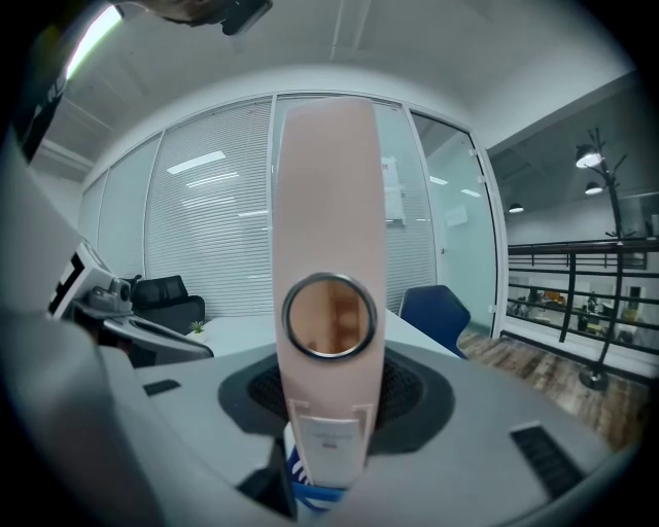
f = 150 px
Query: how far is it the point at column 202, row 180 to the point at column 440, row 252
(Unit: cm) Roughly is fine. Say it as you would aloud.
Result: One hundred seventy-six centimetres.
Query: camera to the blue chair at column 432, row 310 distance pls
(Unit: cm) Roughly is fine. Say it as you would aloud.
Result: Seventy-seven centimetres.
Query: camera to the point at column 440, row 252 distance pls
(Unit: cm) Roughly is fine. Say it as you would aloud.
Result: One hundred centimetres.
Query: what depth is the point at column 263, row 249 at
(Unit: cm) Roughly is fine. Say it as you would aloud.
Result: Eighty-seven centimetres.
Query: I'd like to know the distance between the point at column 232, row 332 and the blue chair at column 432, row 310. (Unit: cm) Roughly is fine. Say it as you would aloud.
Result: One hundred four centimetres.
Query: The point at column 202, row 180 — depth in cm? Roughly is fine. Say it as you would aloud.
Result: Eighty-one centimetres.
